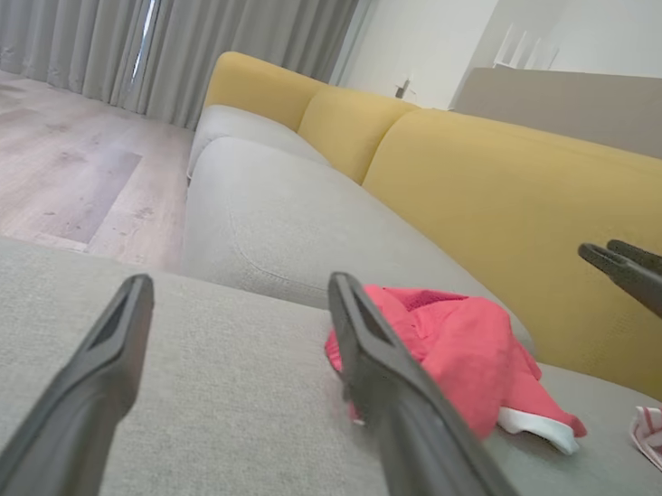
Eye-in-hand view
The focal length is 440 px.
Need depth of point (x=189, y=57) from the camera. Use metres. Leave out the unit.

3.28

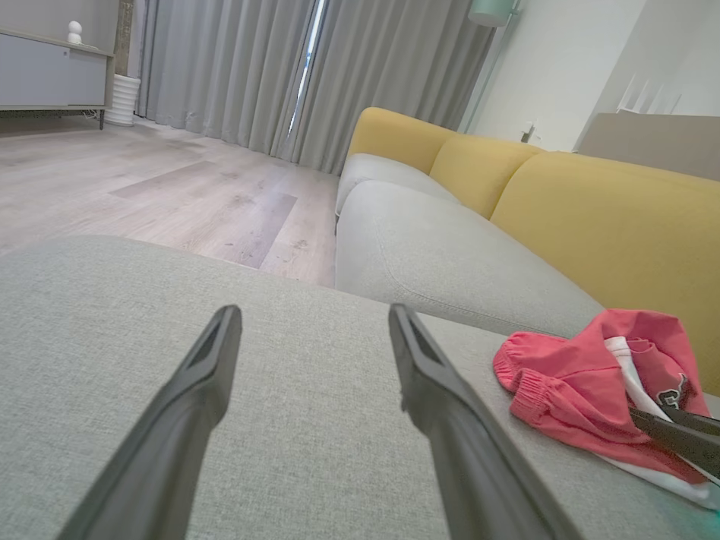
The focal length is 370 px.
Need depth of point (x=620, y=74) from the camera. Use metres. Leave out the unit.

1.72

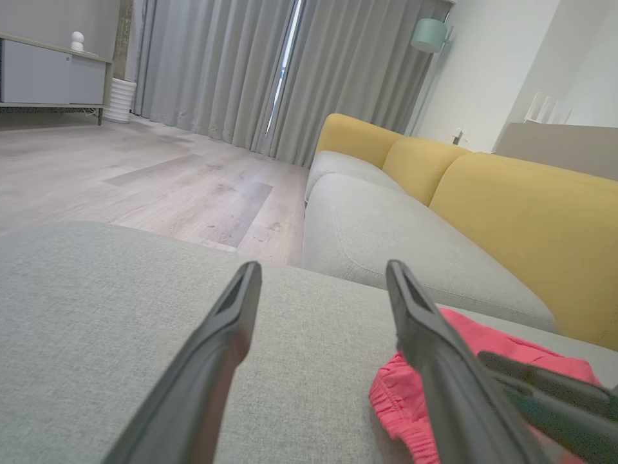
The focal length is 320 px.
Need depth of point (x=121, y=149) from the camera. Use metres. Leave out the unit.

2.12

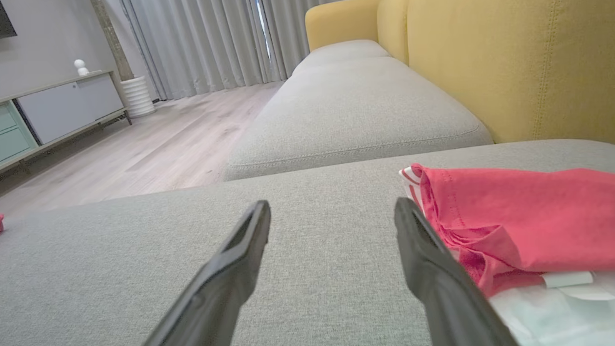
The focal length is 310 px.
Need depth of point (x=492, y=293) from the camera. Use metres. Leave out the unit.

0.17

